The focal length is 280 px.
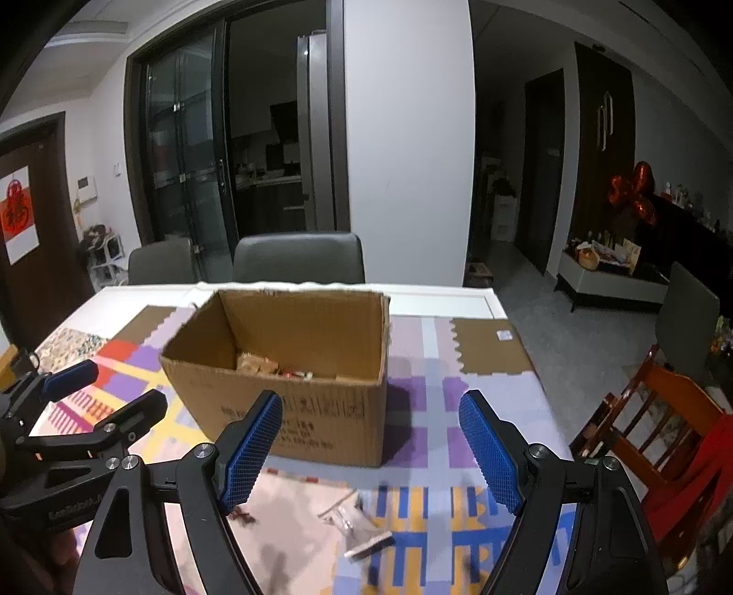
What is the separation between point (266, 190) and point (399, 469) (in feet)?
11.776

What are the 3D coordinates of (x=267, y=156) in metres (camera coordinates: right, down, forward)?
(-1.377, -2.129, 3.175)

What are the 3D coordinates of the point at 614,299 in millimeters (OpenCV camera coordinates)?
(2165, -140, 1819)

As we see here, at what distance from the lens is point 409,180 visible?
3.956 ft

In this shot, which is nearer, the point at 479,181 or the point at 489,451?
the point at 489,451

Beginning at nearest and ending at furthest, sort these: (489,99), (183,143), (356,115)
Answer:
(356,115), (183,143), (489,99)

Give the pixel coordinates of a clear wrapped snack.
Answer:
(362, 527)

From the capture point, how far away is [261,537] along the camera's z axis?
212 mm

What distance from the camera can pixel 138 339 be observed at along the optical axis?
0.501m

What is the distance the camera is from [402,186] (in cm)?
122.7

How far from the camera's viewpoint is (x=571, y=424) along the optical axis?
1.047 metres

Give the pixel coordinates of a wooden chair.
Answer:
[655,426]

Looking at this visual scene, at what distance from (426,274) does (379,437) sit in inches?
50.78

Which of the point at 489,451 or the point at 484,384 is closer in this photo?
the point at 489,451

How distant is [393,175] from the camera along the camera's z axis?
1200 mm

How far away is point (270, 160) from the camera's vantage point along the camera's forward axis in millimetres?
3209

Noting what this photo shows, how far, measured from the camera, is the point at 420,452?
1.009 ft

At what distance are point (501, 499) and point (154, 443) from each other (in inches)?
17.34

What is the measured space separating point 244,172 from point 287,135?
2.555ft

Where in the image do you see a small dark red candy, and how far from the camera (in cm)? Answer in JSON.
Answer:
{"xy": [243, 516], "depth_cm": 22.9}
